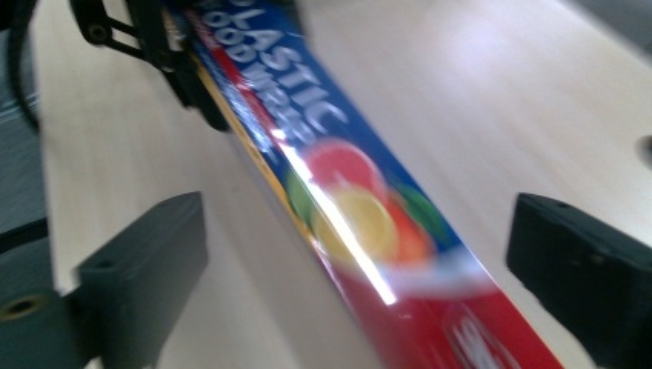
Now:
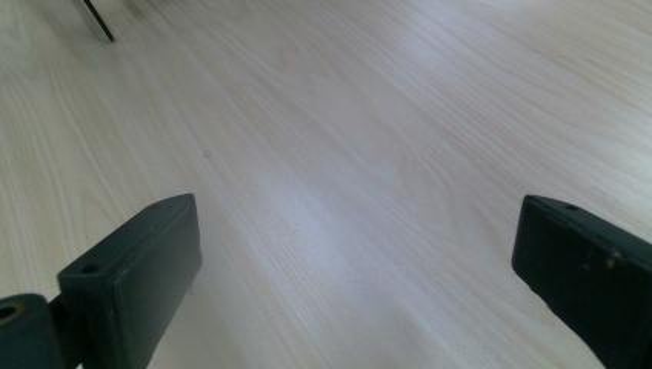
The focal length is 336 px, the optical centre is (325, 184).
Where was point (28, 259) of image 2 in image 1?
[95, 247]
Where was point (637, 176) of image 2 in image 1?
hidden
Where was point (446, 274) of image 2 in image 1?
hidden
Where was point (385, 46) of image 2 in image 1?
[399, 118]
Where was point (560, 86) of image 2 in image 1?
[536, 186]
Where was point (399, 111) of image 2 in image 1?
hidden
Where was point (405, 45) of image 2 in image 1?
[416, 120]
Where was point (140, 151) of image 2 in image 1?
[186, 175]
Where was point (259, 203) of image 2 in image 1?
[268, 239]
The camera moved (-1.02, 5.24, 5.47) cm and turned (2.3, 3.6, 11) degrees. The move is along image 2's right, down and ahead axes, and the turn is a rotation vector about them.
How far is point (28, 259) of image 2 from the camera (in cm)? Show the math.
Match in image 1: (95, 247)
Lens distortion: small
With the camera's turn undone = (95, 247) rotated by (-2.3, -3.6, -11) degrees = (79, 312)
Shift in y = 312 - 259 = 53 px
Pixels from centre = 312 - 184 = 128 px
Depth = (focal length * move down - pixels from centre * move ahead) / shift = (336 * 5.24 - 128 * 5.47) / 53 = (1760.64 - 700.16) / 53 = 1060.48 / 53 = 20.0 cm
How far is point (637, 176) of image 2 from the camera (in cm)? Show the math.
Match in image 1: hidden, so can't triangulate
Depth ~ 20.4 cm
